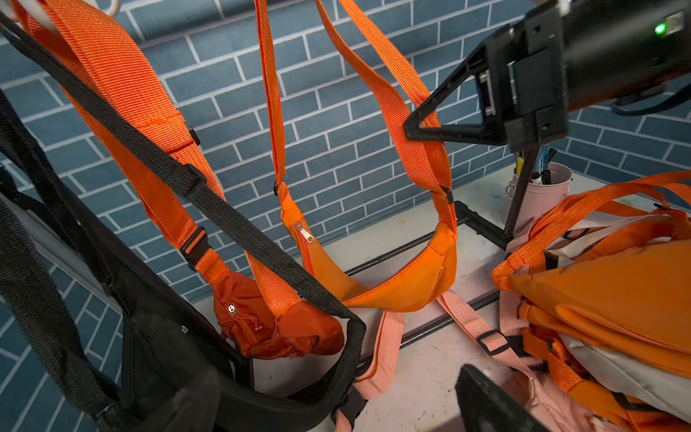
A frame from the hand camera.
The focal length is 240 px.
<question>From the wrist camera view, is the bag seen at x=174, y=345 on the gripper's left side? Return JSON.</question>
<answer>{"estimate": true}</answer>
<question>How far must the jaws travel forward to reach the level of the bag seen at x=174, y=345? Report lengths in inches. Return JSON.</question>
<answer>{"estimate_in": 4.9}</answer>
